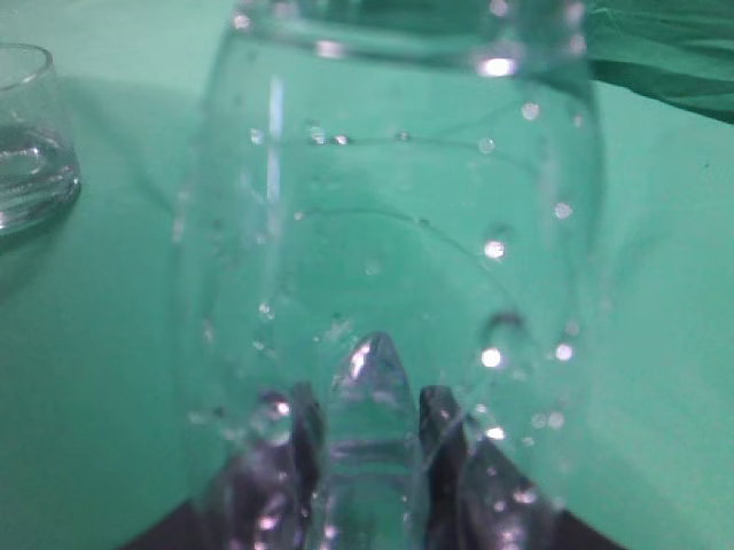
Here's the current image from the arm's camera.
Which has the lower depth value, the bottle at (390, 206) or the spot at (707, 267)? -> the spot at (707, 267)
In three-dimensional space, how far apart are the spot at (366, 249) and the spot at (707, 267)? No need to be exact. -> 6 inches
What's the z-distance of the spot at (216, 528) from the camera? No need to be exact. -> 3 inches
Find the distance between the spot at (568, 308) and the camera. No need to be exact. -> 9 inches
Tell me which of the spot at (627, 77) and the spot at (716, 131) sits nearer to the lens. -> the spot at (716, 131)
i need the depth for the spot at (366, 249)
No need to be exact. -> 11 inches
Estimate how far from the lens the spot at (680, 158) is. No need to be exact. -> 13 inches
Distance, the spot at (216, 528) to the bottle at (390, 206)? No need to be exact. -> 10 inches
